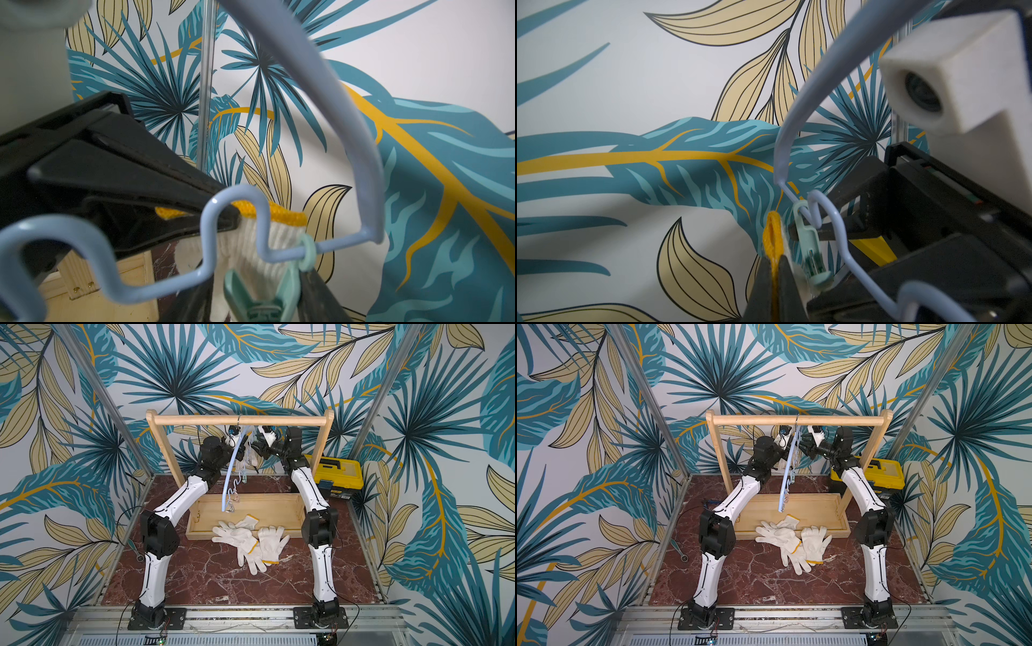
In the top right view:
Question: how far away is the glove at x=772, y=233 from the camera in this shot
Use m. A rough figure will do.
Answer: Roughly 0.10 meters

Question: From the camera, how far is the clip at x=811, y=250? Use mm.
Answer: Roughly 129 millimeters

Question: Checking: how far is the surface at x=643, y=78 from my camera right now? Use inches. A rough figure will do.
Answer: Roughly 8 inches

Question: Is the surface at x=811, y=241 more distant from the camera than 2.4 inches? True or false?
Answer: True

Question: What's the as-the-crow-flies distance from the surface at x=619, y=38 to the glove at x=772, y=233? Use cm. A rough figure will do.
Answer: Roughly 25 centimeters

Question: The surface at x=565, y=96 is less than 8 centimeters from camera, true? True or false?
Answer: False

